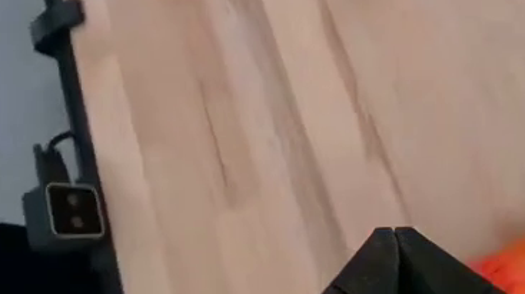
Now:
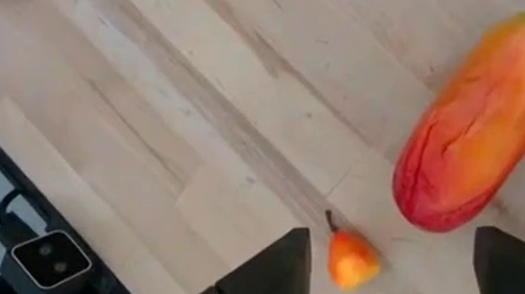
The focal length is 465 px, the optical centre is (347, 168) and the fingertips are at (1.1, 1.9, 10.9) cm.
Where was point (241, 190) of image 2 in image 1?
[284, 239]
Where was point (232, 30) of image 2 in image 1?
[349, 103]
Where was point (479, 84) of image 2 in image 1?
out of view
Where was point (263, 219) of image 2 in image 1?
[293, 276]
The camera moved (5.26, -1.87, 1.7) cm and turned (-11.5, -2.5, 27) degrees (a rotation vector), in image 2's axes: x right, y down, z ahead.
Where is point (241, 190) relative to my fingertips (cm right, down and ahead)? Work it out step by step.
In image 1: (284, 239)
Lens distortion: small
Without the rotation = (284, 239) rotated by (11.5, 2.5, -27) degrees = (322, 164)
Parallax in x = 322 − 241 = 81 px
Pixels from centre = 322 − 347 = -25 px
Depth = (focal length × move right − pixels from centre × move ahead) / parallax = (465 × 5.26 − (-25) × 1.7) / 81 = (2445.9 − (-42.5)) / 81 = 2488.4 / 81 = 30.7 cm
Right of the camera = (x − centre x) × depth / focal length = (241 − 347) × 30.7 / 465 = -7.0 cm
Down from the camera = (y − centre y) × depth / focal length = (190 − 168) × 30.7 / 465 = 1.5 cm
From the fingertips = (right, down, depth) − fingertips = (-7.0, 1.5, 30.7) − (1.1, 1.9, 10.9) = (-8.1, -0.4, 19.8) cm
Would closing now pinch that exact spot? no
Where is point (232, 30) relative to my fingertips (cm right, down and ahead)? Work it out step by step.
In image 1: (349, 103)
Lens distortion: small
Without the rotation = (349, 103) rotated by (11.5, 2.5, -27) degrees = (316, 9)
Parallax in x = 316 − 232 = 84 px
Pixels from centre = 316 − 347 = -31 px
Depth = (focal length × move right − pixels from centre × move ahead) / parallax = (465 × 5.26 − (-31) × 1.7) / 84 = (2445.9 − (-52.7)) / 84 = 2498.6 / 84 = 29.7 cm
Right of the camera = (x − centre x) × depth / focal length = (232 − 347) × 29.7 / 465 = -7.3 cm
Down from the camera = (y − centre y) × depth / focal length = (30 − 168) × 29.7 / 465 = -8.8 cm
From the fingertips = (right, down, depth) − fingertips = (-7.3, -8.8, 29.7) − (1.1, 1.9, 10.9) = (-8.4, -10.7, 18.8) cm
Would closing now pinch that exact spot? no
